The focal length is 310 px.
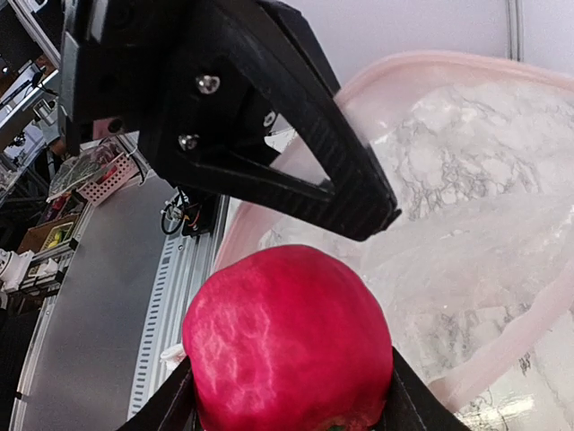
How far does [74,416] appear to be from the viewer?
0.384 m

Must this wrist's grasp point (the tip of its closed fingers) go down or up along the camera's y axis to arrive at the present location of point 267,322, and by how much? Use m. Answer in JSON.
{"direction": "up", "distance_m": 0.026}

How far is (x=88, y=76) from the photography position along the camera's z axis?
0.077 m

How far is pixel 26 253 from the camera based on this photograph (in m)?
0.810

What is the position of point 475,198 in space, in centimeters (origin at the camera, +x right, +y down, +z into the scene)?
(27.3, -2.0, 37.1)

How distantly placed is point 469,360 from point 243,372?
0.997 feet

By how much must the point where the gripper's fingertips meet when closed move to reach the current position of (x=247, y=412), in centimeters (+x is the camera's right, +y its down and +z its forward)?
(-0.8, -0.6, -3.2)

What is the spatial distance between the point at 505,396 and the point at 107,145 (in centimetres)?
104.2

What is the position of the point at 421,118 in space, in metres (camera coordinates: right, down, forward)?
(0.264, -0.175, 0.518)

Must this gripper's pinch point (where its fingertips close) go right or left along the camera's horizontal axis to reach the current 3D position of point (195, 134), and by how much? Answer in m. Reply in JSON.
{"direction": "left", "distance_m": 0.029}

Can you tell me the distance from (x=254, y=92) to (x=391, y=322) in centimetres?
30.9

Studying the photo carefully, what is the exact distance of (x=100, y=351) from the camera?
0.463 m

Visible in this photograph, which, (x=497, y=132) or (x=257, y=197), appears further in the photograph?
(x=497, y=132)

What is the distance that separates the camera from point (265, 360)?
0.216 feet

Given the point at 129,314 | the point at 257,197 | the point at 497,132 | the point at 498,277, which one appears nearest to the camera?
the point at 257,197

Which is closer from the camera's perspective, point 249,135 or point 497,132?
point 249,135

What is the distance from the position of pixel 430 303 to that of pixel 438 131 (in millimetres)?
313

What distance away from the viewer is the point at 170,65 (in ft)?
0.281

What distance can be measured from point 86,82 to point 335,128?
7.7 cm

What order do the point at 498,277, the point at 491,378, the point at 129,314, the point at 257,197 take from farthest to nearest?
the point at 129,314 > the point at 498,277 > the point at 491,378 > the point at 257,197

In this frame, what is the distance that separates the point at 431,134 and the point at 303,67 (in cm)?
48.8

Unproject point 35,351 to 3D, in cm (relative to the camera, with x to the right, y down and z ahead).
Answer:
(-59.3, 33.6, 53.6)

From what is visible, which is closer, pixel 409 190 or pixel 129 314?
pixel 409 190

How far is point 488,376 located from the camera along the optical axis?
0.236 meters

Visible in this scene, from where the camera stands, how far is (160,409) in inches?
2.51

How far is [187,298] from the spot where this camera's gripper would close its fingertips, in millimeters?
409

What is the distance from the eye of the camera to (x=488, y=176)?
0.383 metres
